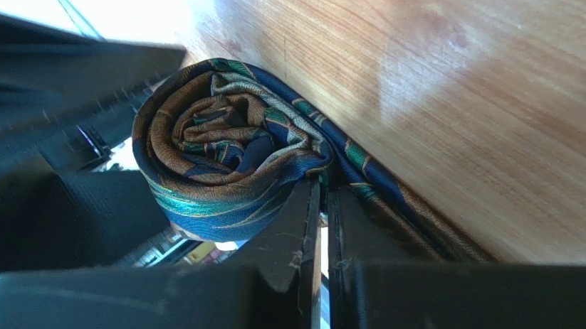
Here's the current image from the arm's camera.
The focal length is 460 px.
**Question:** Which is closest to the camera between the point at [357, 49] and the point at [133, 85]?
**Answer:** The point at [357, 49]

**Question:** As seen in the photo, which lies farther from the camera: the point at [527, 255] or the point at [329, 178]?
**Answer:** The point at [329, 178]

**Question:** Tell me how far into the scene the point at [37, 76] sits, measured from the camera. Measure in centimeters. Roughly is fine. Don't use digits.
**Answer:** Fourteen centimetres

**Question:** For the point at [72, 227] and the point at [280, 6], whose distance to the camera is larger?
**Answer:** The point at [72, 227]

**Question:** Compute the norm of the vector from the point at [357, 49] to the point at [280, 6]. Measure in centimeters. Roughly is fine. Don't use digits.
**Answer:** Three centimetres

